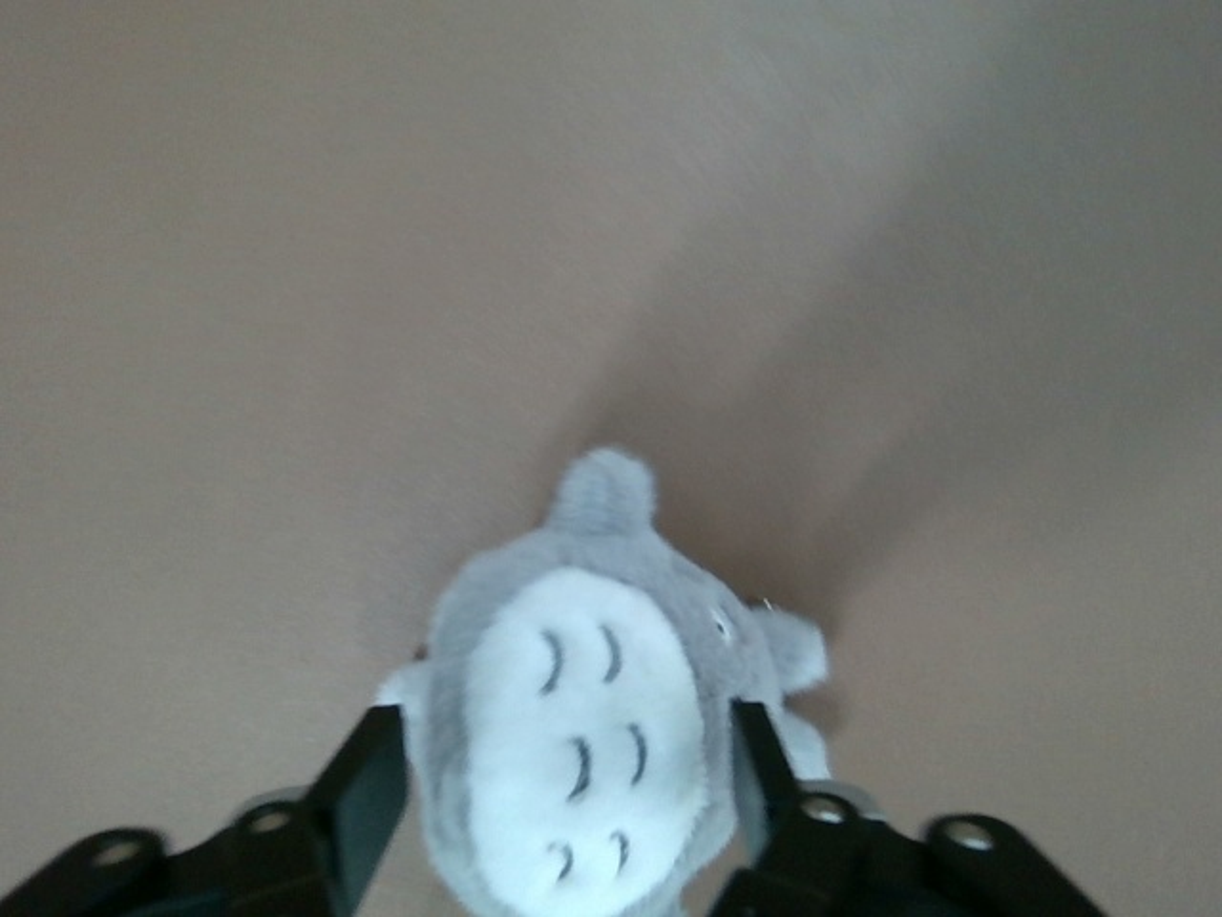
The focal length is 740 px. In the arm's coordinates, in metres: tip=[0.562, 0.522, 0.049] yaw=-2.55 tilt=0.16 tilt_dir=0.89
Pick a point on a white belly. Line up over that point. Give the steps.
White belly: at (590, 726)
Where the gripper would land: (566, 730)
Offset right in the picture ≈ 0.008 m
Offset up in the picture ≈ 0.009 m
Picture right, in the arm's axes = (cos(yaw), sin(yaw)) = (cos(-2.55), sin(-2.55)) = (-0.830, -0.558)
Picture up, in the arm's axes = (-sin(yaw), cos(yaw)) = (0.558, -0.830)
Move = offset right × picture right + offset up × picture up = 0.008 × (-0.830, -0.558) + 0.009 × (0.558, -0.830) = (-0.002, -0.012) m
New position = tip + move = (0.562, 0.522) + (-0.002, -0.012) = (0.560, 0.510) m
Length of the move = √((-0.002)² + (-0.012)²) = 0.012 m
Lined up before the move (within 0.02 m)? 0.012 < 0.02, so yes
